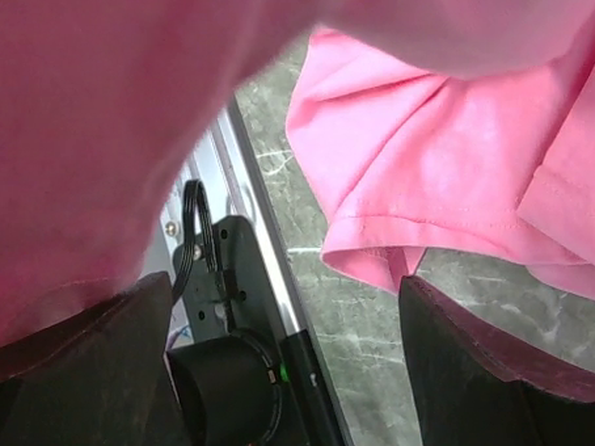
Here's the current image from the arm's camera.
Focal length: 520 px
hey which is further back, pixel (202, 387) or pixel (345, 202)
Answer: Probably pixel (202, 387).
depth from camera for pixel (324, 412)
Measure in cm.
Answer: Close to 28.4 cm.
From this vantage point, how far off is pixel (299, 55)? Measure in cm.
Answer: Somewhere near 29.7 cm.
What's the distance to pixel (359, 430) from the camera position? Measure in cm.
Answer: 27.3 cm or so.
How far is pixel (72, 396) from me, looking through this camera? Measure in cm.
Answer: Close to 8.6 cm.
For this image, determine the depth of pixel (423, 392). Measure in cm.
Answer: Approximately 11.7 cm.
